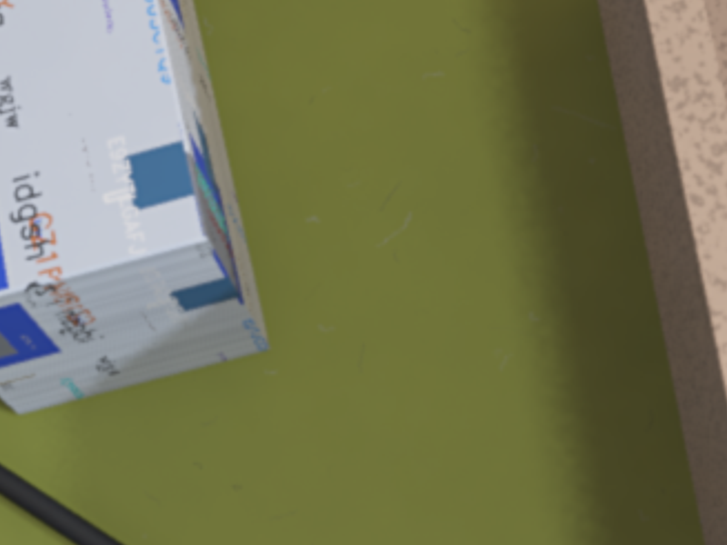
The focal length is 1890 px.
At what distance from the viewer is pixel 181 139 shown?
41.3 centimetres

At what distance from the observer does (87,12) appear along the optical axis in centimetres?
42.8

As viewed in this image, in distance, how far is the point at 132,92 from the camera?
1.376 feet

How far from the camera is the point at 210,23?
50.9 centimetres

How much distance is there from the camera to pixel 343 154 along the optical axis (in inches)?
19.26

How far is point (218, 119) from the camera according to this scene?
1.630 ft

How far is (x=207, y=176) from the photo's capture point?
435 millimetres

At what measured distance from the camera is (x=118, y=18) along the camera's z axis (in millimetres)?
427

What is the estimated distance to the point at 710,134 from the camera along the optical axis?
1.140 ft
